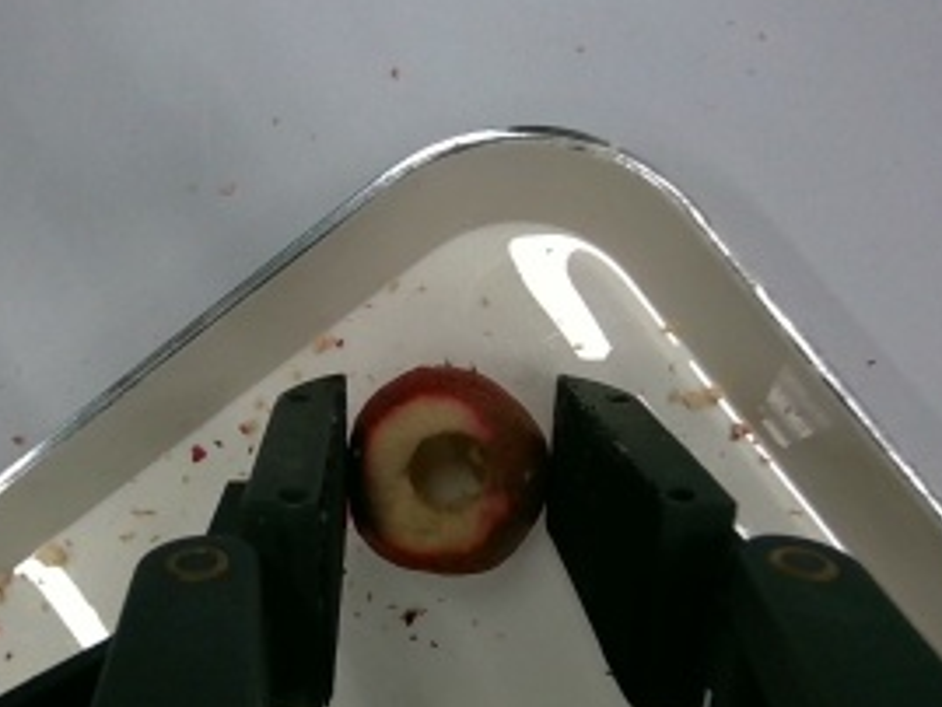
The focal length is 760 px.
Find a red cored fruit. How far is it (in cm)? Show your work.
Position in the image: (449, 456)
Edges: (448, 369), (448, 572)
Apparent size = 572 - 369 = 203 px
Physical size ≈ 2.3 cm
Distance = focal length · physical size / apparent size = 760 · 2.3 / 203 = 8.6 cm
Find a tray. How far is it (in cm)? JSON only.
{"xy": [523, 260], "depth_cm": 12.0}
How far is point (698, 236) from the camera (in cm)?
10.1
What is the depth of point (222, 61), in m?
0.134
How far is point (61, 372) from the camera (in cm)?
13.6
